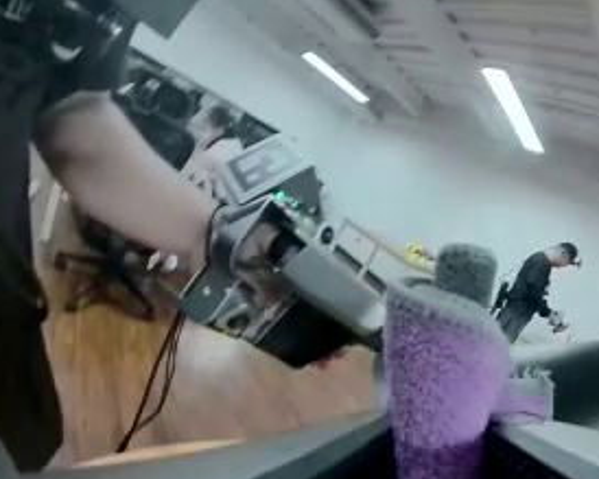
The surface at x=567, y=95 is at a depth of 2.22 meters.
Looking through the camera, the surface at x=490, y=193 is about 3.54 meters away.
The z-distance from the camera to the surface at x=578, y=49 is 1.66 meters.
The estimated depth of the surface at x=429, y=222 from the camera is 4.20 meters.
Comparing the surface at x=232, y=324 and the surface at x=541, y=60, the more distant object is the surface at x=541, y=60.
